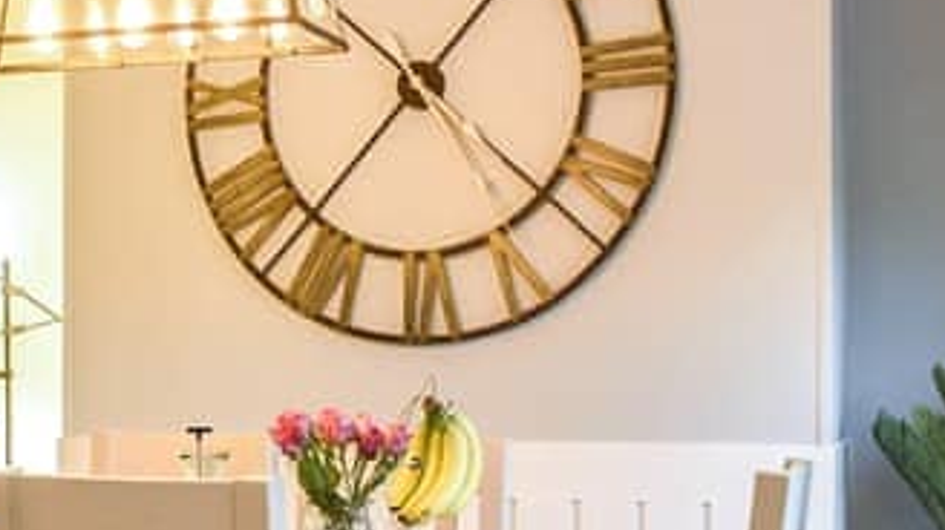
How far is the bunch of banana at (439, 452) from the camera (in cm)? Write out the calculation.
Endpoints: (452, 404), (406, 526)
True span ≈ 20.7 cm
Apparent span = √((452 - 406)² + (526 - 404)²) = 130 px
Focal length ≈ 1770 px
Depth = focal length · true span / apparent span = 1770 · 20.7 / 130 = 281.8 cm
